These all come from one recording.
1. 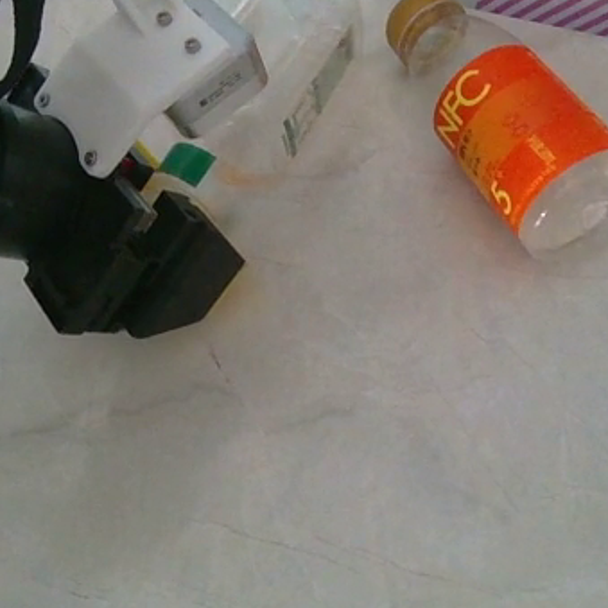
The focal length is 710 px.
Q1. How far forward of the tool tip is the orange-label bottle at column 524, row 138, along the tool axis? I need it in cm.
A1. 22.8 cm

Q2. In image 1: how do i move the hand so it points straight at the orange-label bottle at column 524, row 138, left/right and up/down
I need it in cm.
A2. 9.2 cm to the right, 0.4 cm up

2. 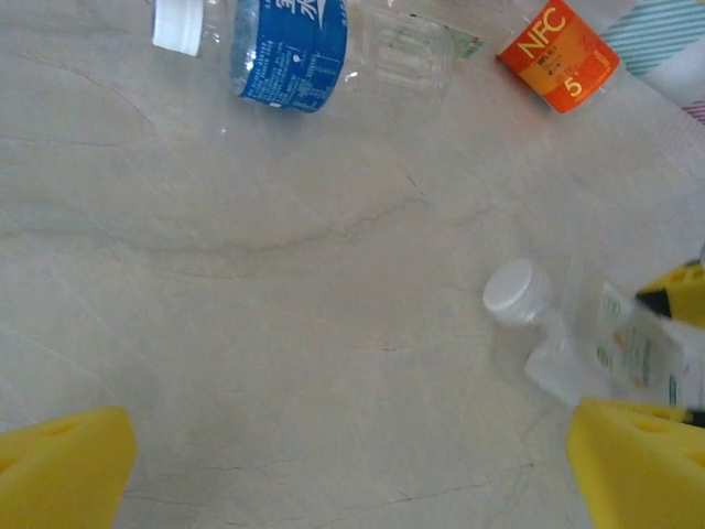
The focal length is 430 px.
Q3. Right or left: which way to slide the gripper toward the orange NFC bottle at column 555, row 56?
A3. right

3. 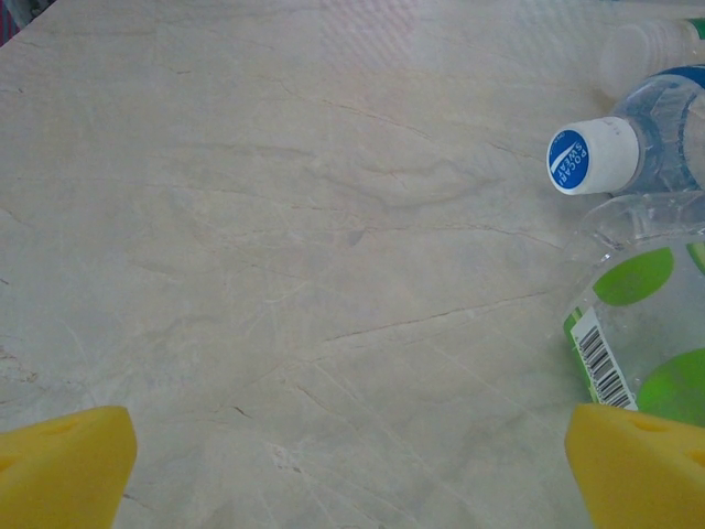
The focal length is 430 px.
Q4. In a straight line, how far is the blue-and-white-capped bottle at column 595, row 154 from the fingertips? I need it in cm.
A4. 14.8 cm

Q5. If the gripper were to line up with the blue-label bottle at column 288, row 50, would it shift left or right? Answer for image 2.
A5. left

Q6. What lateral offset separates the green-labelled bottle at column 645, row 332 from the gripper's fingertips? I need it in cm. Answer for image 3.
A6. 8.2 cm to the right

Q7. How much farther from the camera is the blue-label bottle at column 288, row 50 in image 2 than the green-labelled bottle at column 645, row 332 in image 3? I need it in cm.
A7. 8.6 cm

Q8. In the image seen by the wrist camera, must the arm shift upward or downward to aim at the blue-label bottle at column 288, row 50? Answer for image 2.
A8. up

